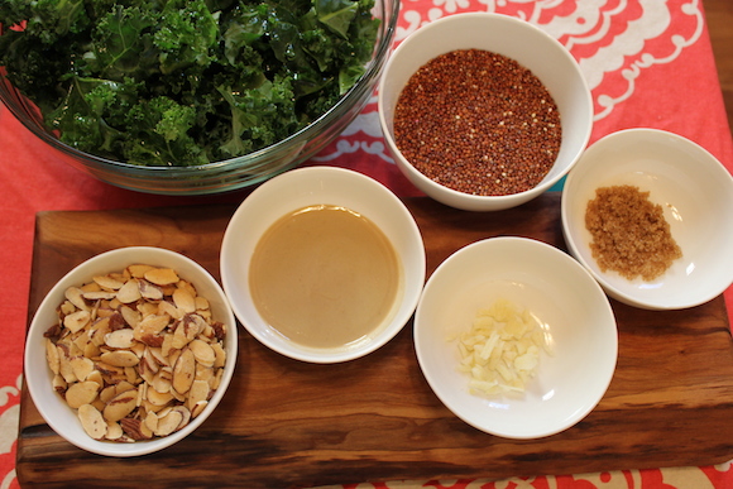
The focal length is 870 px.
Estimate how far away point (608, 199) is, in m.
0.502
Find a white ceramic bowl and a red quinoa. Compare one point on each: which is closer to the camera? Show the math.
White ceramic bowl: at (48, 317), depth ≈ 44.8 cm
Red quinoa: at (478, 124), depth ≈ 50.4 cm
Compare the depths: 44.8 < 50.4
Answer: white ceramic bowl
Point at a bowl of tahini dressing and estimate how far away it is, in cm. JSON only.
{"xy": [322, 265], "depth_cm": 48.4}
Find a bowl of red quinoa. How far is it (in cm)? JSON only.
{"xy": [484, 111], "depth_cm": 50.6}
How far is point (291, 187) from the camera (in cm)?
48.5
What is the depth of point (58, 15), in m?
0.430
